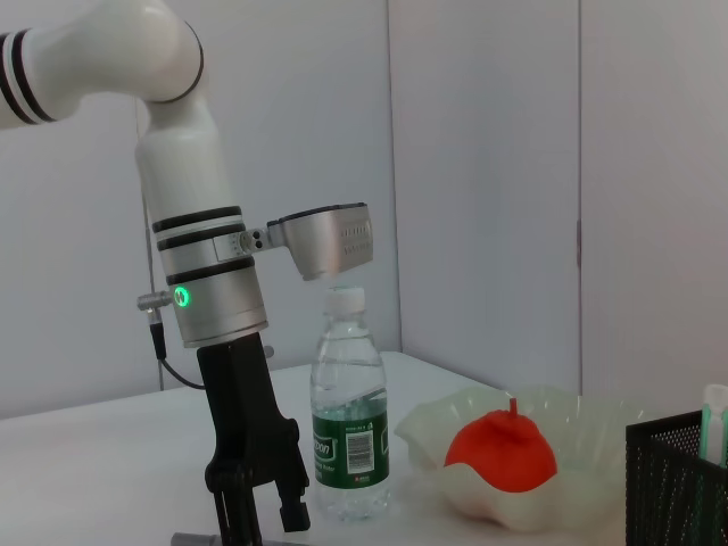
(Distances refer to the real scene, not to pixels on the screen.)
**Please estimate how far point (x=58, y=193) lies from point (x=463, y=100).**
About 20.4 in.

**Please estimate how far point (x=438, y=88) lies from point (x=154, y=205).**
About 22.8 in.

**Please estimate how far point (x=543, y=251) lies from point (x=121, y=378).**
About 22.3 in.

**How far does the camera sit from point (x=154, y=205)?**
About 17.3 in.

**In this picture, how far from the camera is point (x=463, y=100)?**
About 34.6 in.

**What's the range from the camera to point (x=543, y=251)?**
About 30.2 in.

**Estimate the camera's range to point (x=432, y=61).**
About 36.9 in.

